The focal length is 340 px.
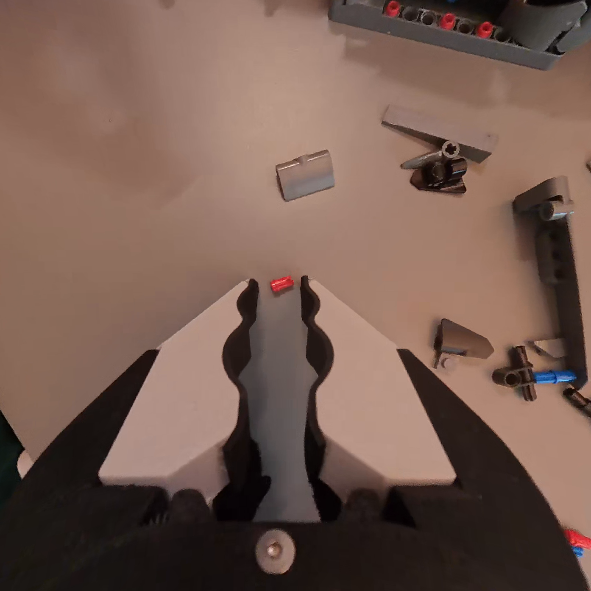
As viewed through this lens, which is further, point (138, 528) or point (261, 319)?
point (261, 319)

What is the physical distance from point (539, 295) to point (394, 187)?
0.264 feet

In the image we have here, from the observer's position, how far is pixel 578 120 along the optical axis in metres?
0.16

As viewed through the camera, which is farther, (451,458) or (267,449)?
(267,449)

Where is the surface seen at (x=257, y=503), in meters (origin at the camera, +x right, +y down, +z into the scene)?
(-0.018, 0.095, 0.148)

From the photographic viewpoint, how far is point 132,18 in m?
0.17

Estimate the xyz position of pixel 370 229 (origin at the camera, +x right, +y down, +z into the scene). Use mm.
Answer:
(33, -29, 159)

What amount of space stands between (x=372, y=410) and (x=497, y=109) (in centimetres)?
15.8

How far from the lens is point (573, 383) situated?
15.1 centimetres

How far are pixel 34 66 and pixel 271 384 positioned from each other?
18.6cm

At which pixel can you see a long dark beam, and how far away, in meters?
(559, 282), 0.152 meters

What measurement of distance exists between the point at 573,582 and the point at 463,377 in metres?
0.11

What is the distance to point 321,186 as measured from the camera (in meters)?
0.16

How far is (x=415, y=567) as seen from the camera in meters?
0.05

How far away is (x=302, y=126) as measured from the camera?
162mm

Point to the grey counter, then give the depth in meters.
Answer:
[93, 128], 0.160 meters

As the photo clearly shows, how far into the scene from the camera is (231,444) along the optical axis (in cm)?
6.7

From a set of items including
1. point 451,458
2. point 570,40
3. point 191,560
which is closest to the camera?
point 191,560

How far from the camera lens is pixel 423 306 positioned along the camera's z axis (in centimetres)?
15.7

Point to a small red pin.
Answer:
(281, 283)
